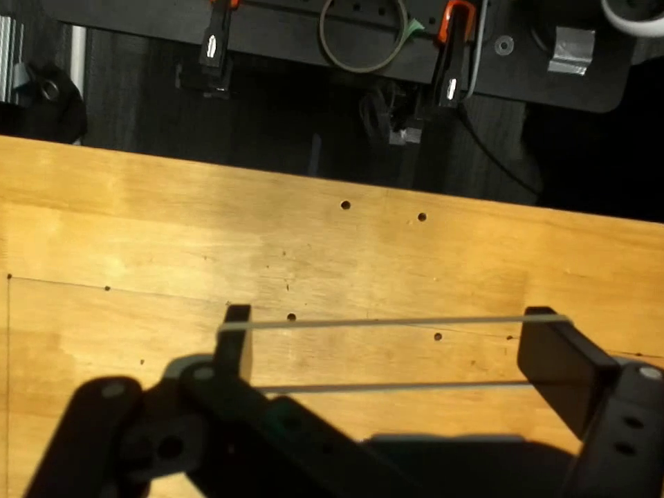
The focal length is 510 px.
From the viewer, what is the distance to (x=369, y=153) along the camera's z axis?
1399 millimetres

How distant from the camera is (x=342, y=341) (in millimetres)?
561

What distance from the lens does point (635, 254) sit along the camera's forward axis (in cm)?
57.0

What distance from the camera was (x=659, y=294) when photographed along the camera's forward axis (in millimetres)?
580

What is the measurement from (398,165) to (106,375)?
3.391 feet

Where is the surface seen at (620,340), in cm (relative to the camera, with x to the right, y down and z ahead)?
(31.5, 10.1, 58.4)

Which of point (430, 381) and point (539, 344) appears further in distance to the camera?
point (430, 381)

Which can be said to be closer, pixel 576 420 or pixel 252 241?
pixel 576 420

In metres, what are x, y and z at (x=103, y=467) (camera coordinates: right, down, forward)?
(-0.039, 0.037, 0.083)

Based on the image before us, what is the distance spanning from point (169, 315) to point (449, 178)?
105.7 cm

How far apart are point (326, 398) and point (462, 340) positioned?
0.532 feet

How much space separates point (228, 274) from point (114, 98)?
1024 millimetres

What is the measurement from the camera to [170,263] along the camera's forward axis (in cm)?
53.3

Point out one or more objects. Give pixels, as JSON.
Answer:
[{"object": "rubber band", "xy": [386, 322]}]

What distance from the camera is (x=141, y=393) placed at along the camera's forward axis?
10.6 cm

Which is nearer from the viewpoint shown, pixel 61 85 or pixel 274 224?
pixel 274 224

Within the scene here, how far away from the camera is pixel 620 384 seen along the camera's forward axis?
0.384 ft

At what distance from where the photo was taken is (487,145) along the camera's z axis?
143.1 centimetres
